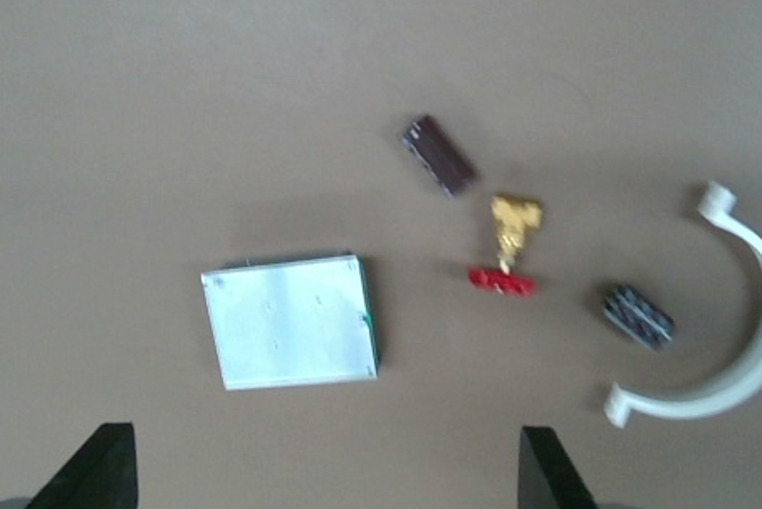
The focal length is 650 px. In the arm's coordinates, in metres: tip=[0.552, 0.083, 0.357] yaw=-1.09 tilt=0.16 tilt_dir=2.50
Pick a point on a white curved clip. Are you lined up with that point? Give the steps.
White curved clip: pixel (734, 385)
Spot straight below the gripper: (421, 220)
Offset right in the picture ≈ 0.239 m
Offset up in the picture ≈ -0.124 m
Picture right, in the arm's axes = (cos(yaw), sin(yaw)) = (cos(-1.09), sin(-1.09)) = (0.462, -0.887)
Picture up, in the arm's axes = (-sin(yaw), cos(yaw)) = (0.887, 0.462)
Move = offset right × picture right + offset up × picture up = 0.239 × (0.462, -0.887) + (-0.124) × (0.887, 0.462) = (0.000, -0.269) m
Target = tip + move = (0.552, 0.083) + (0.000, -0.269) = (0.552, -0.186) m
Distance to move = √(0.000² + (-0.269)²) = 0.269 m
Lined up (within 0.02 m)? 0.269 ≥ 0.02, so no
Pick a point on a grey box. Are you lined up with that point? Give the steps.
Grey box: pixel (289, 318)
Spot straight below the gripper: (421, 220)
Offset right in the picture ≈ -0.103 m
Offset up in the picture ≈ -0.072 m
Picture right, in the arm's axes = (cos(yaw), sin(yaw)) = (cos(-1.09), sin(-1.09)) = (0.462, -0.887)
Picture up, in the arm's axes = (-sin(yaw), cos(yaw)) = (0.887, 0.462)
Move = offset right × picture right + offset up × picture up = -0.103 × (0.462, -0.887) + (-0.072) × (0.887, 0.462) = (-0.111, 0.058) m
Target = tip + move = (0.552, 0.083) + (-0.111, 0.058) = (0.441, 0.141) m
Distance to move = √((-0.111)² + 0.058²) = 0.125 m
Lined up (within 0.02 m)? 0.125 ≥ 0.02, so no
